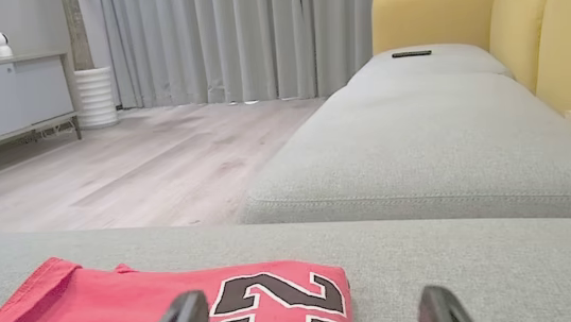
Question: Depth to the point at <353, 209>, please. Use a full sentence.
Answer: Along the camera's viewing axis, the point at <353, 209> is 27.5 inches out.

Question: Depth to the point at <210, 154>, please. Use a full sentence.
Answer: Along the camera's viewing axis, the point at <210, 154> is 99.8 inches out.

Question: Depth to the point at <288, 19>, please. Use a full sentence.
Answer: Along the camera's viewing axis, the point at <288, 19> is 155.5 inches out.

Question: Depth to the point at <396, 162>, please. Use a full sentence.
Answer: Along the camera's viewing axis, the point at <396, 162> is 29.7 inches out.

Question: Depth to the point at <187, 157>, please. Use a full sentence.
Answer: Along the camera's viewing axis, the point at <187, 157> is 99.9 inches out.

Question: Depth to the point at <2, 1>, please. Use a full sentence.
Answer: Along the camera's viewing axis, the point at <2, 1> is 128.1 inches out.

